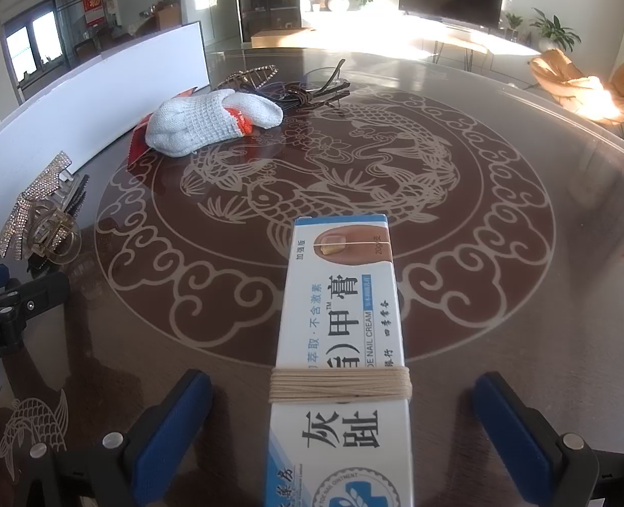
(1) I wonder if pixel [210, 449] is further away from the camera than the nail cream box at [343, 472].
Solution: yes
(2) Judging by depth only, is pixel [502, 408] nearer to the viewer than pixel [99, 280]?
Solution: yes
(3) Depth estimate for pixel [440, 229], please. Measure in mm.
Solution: 160 millimetres
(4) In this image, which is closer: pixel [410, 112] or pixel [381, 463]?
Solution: pixel [381, 463]
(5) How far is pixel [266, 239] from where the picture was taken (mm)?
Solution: 163 millimetres
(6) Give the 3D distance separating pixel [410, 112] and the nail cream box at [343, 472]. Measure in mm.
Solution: 289 millimetres
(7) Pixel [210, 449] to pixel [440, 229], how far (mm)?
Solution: 153 millimetres
